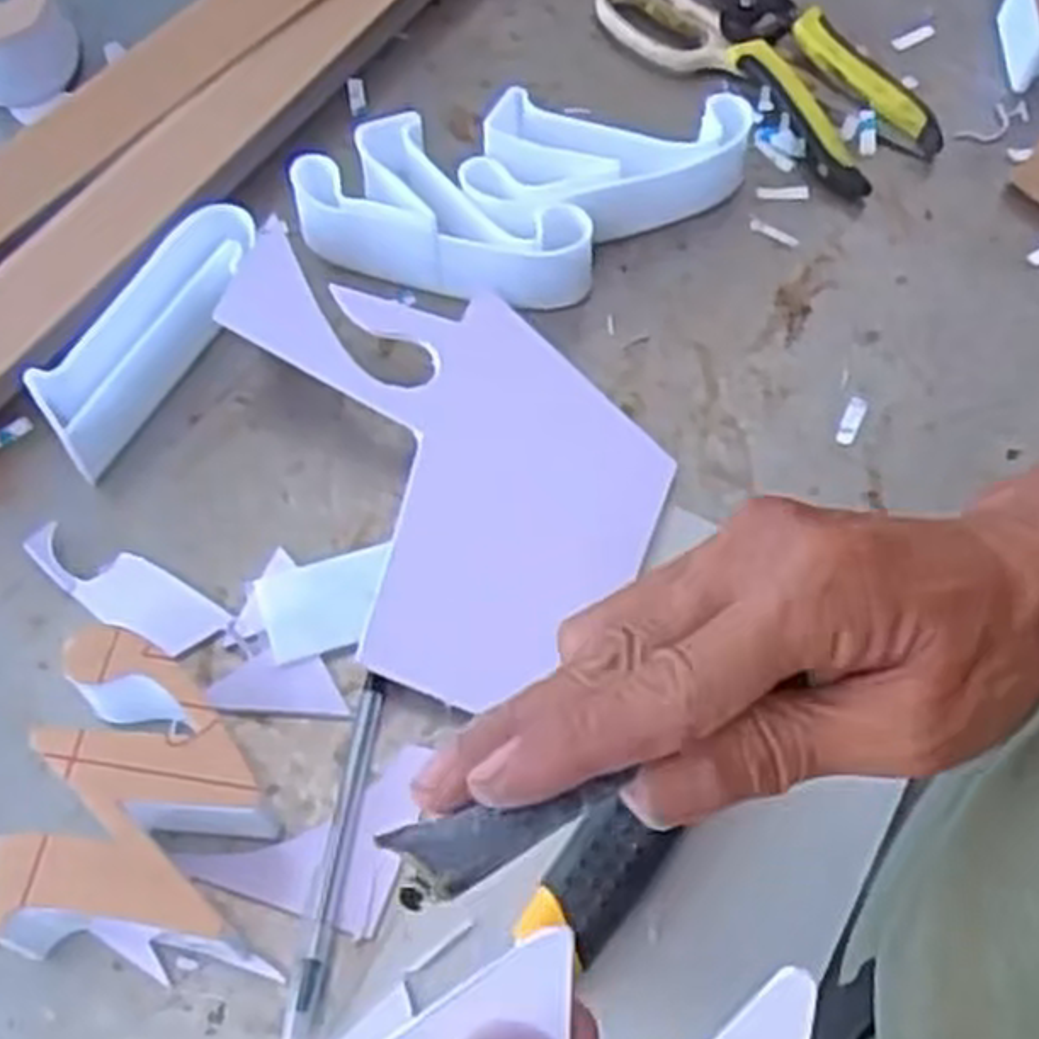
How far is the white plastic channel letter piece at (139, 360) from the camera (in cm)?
56.0
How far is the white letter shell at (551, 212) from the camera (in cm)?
60.0
